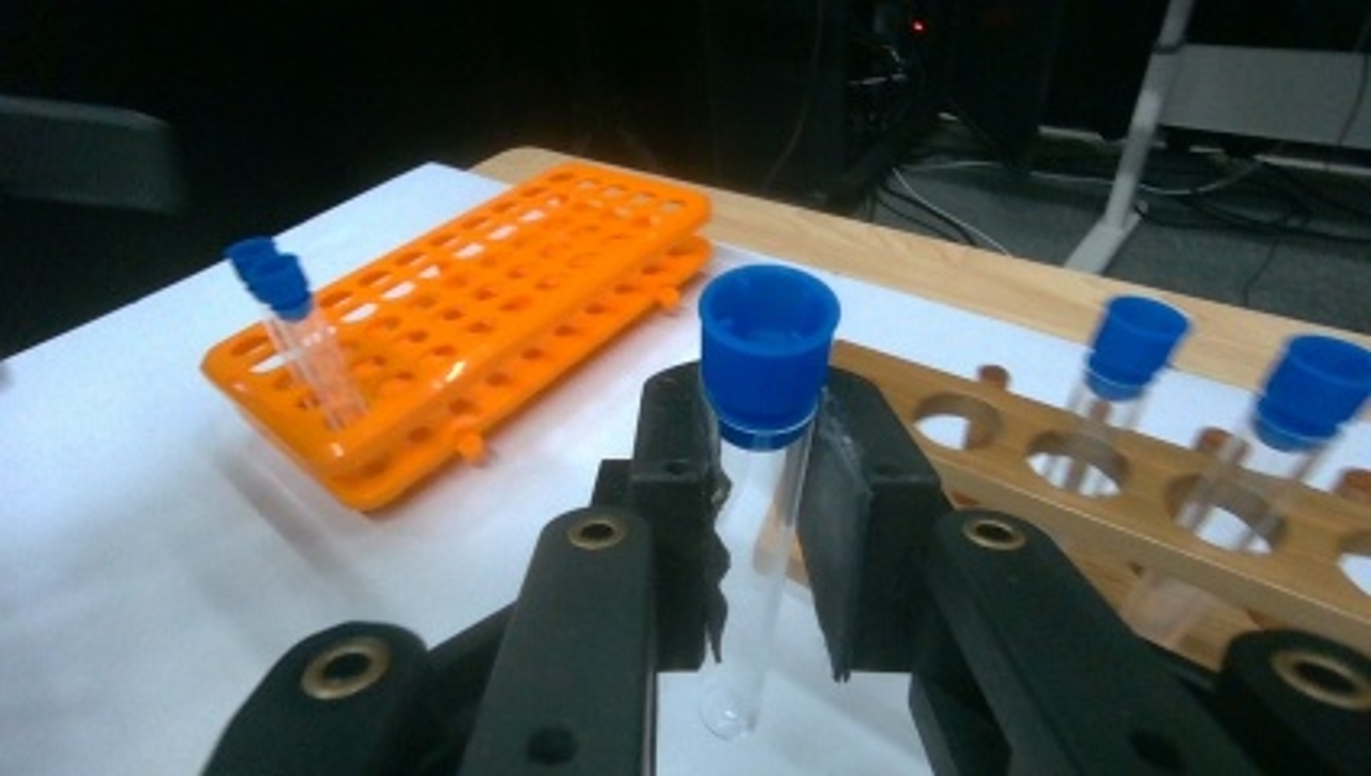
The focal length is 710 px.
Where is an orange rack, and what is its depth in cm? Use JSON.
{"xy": [493, 302], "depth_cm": 33.0}
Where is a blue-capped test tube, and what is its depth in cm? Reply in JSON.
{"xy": [269, 269], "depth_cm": 23.5}
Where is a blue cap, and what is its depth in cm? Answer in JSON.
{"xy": [767, 308], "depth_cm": 7.3}
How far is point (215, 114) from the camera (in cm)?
98.9
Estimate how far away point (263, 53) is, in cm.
103.2
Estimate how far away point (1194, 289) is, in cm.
136.8
